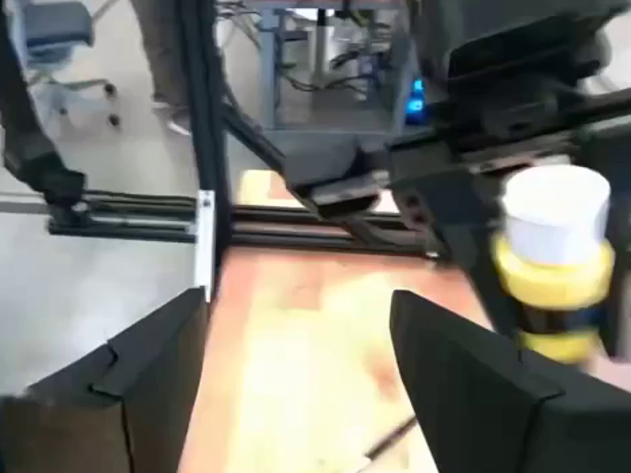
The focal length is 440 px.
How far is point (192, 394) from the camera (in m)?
0.09
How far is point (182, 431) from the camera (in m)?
0.09
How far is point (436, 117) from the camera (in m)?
0.18
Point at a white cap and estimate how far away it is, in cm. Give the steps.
Location: (556, 194)
Edge pixels: (506, 214), (606, 214)
Apparent size = 606 - 506 = 100 px
Actual size ~ 3.0 cm
Distance from the camera = focal length * actual size / apparent size = 440 * 3.0 / 100 = 13.2 cm
